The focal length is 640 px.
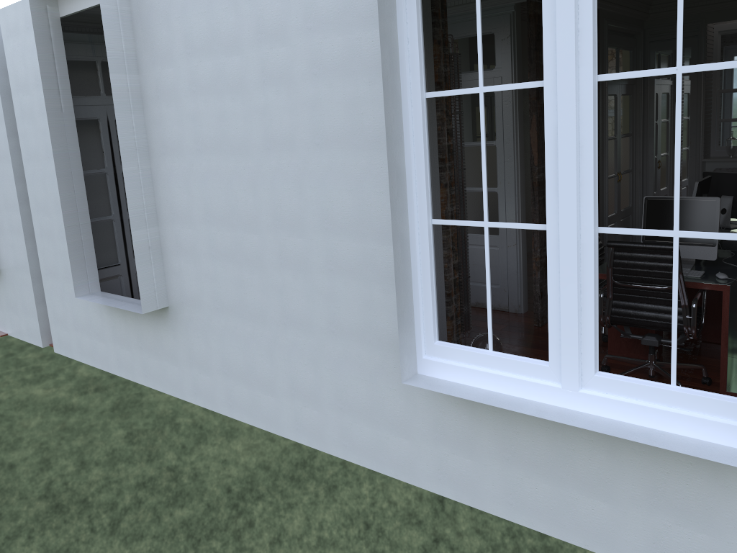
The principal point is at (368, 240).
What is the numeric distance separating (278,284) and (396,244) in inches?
45.0

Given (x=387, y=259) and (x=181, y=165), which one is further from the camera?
(x=181, y=165)

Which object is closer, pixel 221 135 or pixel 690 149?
pixel 221 135

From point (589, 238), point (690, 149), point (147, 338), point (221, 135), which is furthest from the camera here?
point (690, 149)

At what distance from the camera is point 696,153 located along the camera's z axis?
7.15 meters

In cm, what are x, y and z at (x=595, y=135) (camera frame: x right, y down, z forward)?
(82, -38, 229)

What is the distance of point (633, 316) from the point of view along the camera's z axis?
412cm

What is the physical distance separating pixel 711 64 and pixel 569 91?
45 cm

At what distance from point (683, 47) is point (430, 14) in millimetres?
4271

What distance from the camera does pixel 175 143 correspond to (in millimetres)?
4095

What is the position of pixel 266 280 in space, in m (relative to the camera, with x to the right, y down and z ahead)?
(-0.60, 0.23, 3.77)

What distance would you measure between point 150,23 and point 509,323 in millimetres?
3801

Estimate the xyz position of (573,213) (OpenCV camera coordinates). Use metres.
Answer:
(0.76, -0.10, 2.37)

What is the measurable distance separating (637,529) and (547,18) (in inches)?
80.4

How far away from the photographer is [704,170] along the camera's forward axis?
7.29 meters

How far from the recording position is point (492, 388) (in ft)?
8.98

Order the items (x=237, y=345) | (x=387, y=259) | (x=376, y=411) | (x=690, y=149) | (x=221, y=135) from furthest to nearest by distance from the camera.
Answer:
(x=690, y=149) > (x=237, y=345) > (x=221, y=135) > (x=376, y=411) > (x=387, y=259)

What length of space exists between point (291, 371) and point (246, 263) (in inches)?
27.7

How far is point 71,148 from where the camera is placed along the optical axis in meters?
4.85

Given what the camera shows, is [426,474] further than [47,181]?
No

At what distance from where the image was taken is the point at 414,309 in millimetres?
2930

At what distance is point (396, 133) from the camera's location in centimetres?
275

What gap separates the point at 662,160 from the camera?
8.39 metres
